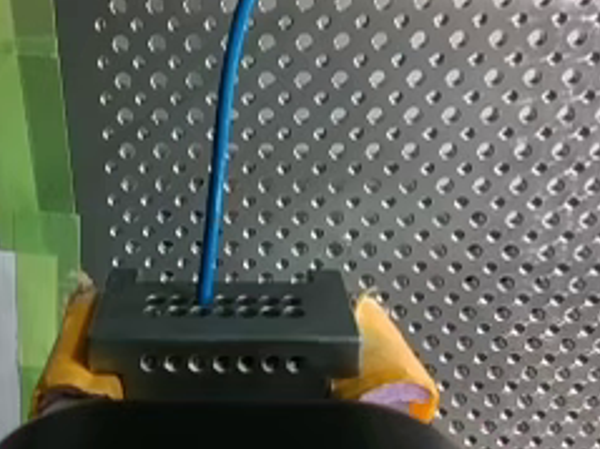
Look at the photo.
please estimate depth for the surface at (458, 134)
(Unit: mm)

429

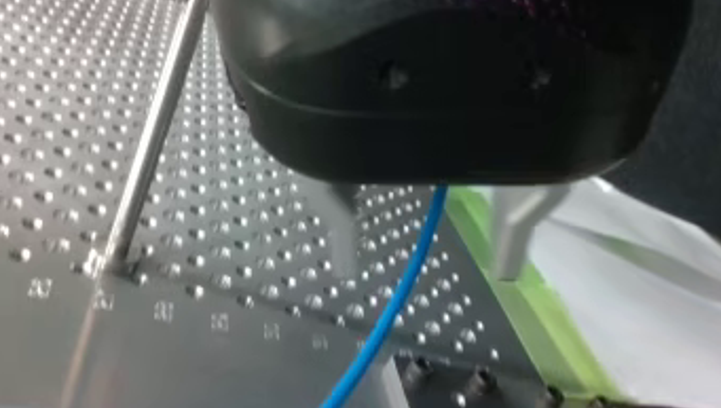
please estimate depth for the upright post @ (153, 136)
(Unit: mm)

219

